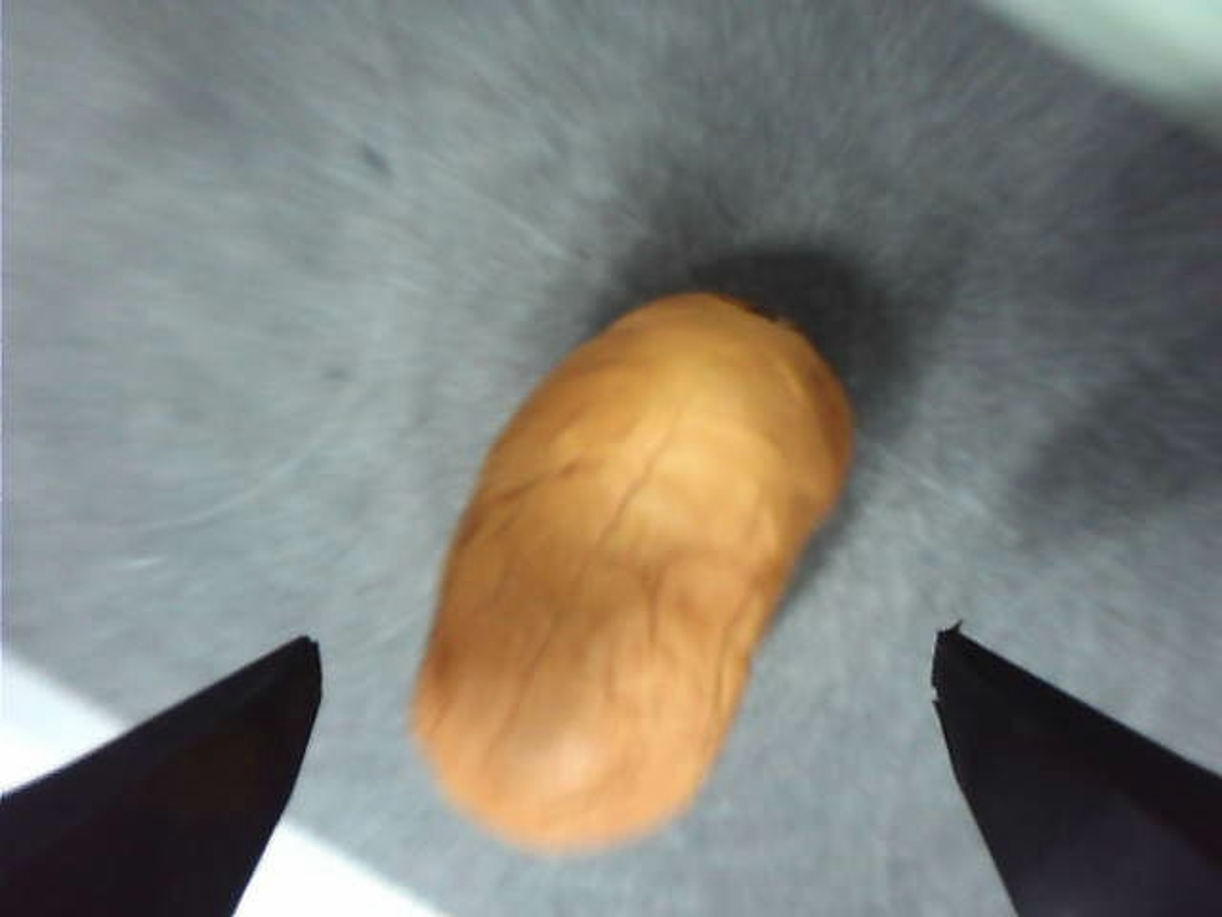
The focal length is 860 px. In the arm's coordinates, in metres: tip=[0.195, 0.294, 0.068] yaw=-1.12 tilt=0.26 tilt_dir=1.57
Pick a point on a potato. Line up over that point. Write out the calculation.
Potato: at (655, 488)
Going straight down, the gripper lands at: (633, 662)
Error right in the image ≈ 0.003 m
Error up in the image ≈ 0.027 m
Image right, in the arm's axes = (cos(yaw), sin(yaw)) = (cos(-1.12), sin(-1.12)) = (0.436, -0.900)
Image up, in the arm's axes = (-sin(yaw), cos(yaw)) = (0.900, 0.436)
Move = error right × image right + error up × image up = 0.003 × (0.436, -0.900) + 0.027 × (0.900, 0.436) = (0.026, 0.009) m
Goal = tip + move = (0.195, 0.294) + (0.026, 0.009) = (0.221, 0.303) m
Length of the move = √(0.026² + 0.009²) = 0.028 m
Lined up before the move (within 0.02 m)? 0.028 ≥ 0.02, so no
